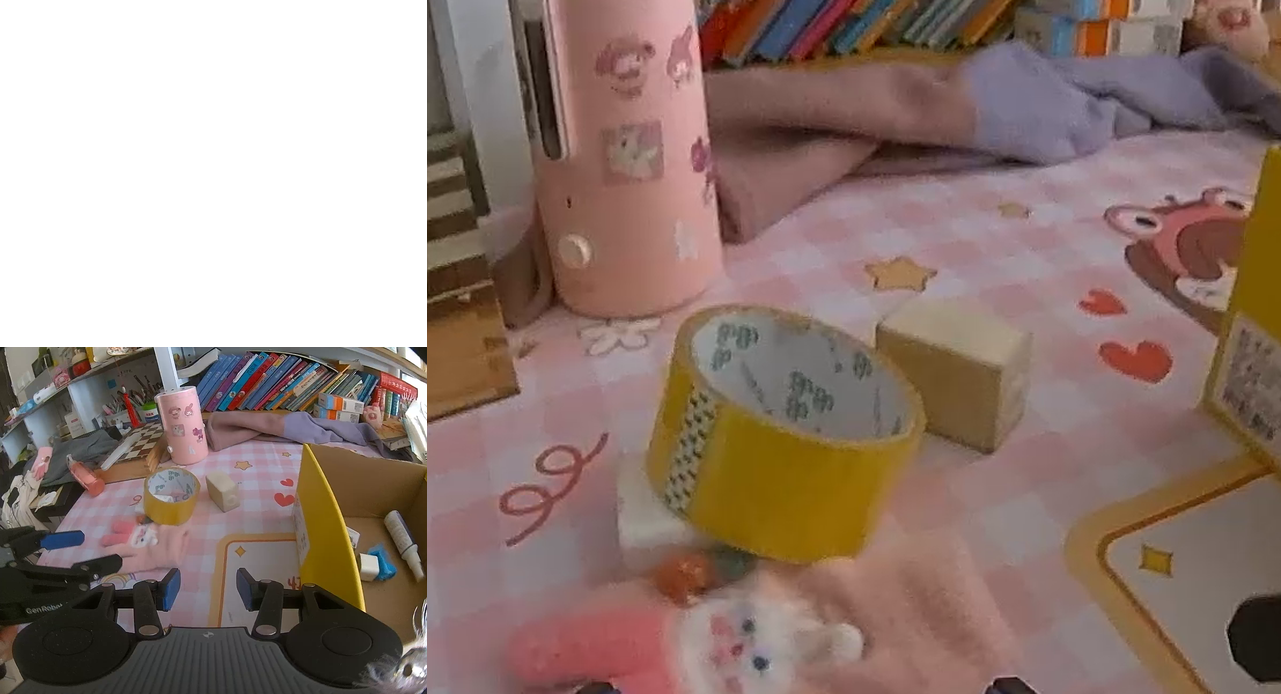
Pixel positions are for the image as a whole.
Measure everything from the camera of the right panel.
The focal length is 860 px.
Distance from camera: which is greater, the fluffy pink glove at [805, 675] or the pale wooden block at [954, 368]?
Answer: pale wooden block
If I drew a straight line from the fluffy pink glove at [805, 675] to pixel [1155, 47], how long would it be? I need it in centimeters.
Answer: 63.7
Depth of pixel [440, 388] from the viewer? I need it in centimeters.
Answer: 33.4
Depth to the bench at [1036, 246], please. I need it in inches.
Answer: 18.4
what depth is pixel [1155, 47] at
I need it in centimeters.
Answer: 68.3
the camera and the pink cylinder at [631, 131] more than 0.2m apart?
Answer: Yep
